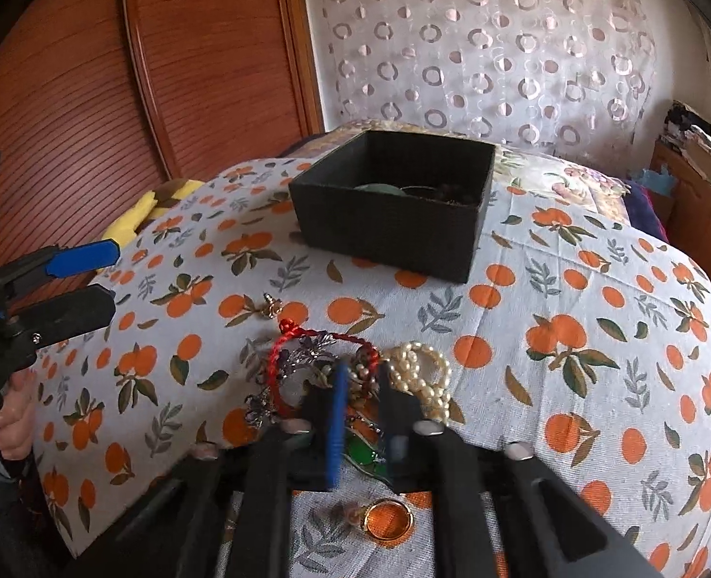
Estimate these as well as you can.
What's the depth of the spot at pixel (366,61) in this frame? Report lengths in centimetres. Number only.
164.6
Is the spot at pixel (380,334) more in the foreground than the spot at pixel (561,454)? Yes or no?
No.
Can you tell how far the box is from the camera? Report lengths in centimetres. Number only. (Use 'n/a' if it's out of view.)
16.9
